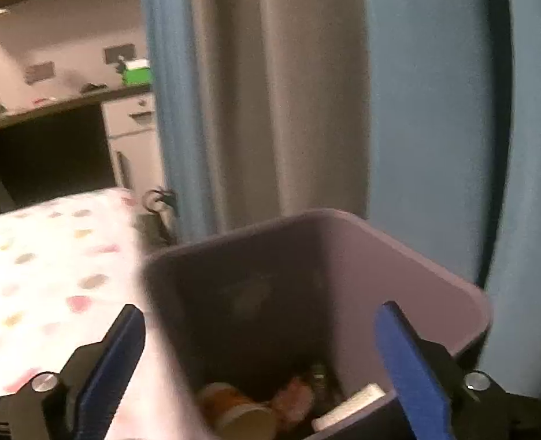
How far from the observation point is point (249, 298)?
1.264 ft

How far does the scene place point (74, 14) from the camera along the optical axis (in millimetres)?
1456

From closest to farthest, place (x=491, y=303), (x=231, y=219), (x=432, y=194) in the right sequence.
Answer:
(x=491, y=303) → (x=432, y=194) → (x=231, y=219)

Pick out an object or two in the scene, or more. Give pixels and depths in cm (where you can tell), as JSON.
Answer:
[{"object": "paper cup", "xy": [246, 423]}, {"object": "purple trash bin", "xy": [376, 270], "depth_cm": 34.1}, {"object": "pink wrapper", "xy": [295, 397], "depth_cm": 39.1}]

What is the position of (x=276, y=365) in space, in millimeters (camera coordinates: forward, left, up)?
(434, -9, -188)

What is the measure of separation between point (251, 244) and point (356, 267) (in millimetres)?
115

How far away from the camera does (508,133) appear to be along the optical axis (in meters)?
0.21

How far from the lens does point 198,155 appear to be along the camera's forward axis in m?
0.58

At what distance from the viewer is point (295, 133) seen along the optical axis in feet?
1.24

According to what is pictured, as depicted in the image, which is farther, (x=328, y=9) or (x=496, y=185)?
(x=328, y=9)

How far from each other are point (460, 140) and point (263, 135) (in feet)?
0.86

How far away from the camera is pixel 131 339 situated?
3.73 inches

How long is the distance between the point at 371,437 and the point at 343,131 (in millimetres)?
284

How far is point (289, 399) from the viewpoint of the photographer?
0.39 metres

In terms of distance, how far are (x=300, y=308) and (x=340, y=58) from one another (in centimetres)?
28.5

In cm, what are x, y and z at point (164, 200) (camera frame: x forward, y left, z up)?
(128.2, 39.3, 7.3)

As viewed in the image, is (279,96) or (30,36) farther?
(30,36)

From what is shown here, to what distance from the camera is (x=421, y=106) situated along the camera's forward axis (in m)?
0.25
